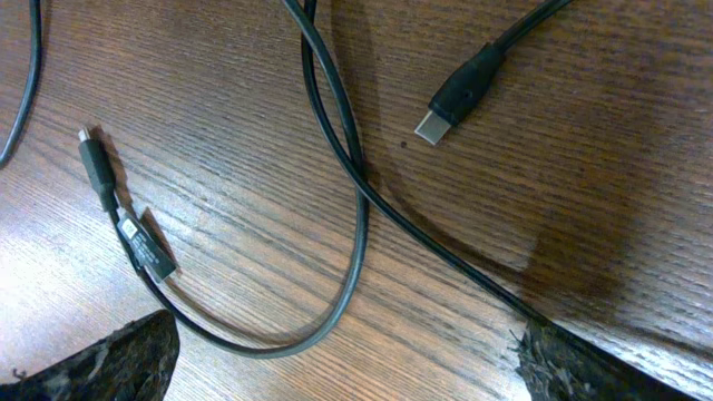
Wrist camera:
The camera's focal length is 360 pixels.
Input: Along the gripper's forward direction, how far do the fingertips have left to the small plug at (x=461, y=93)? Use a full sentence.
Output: The axial distance from the jaws to the small plug at (x=461, y=93) is 0.026 metres.
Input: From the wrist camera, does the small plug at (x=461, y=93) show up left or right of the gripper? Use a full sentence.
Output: With the gripper as reference, the small plug at (x=461, y=93) sits to the right.
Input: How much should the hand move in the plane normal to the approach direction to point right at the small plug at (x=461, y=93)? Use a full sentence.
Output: To center the small plug at (x=461, y=93) on the tool axis, the gripper moves 0.028 metres to the right and 0.057 metres up.
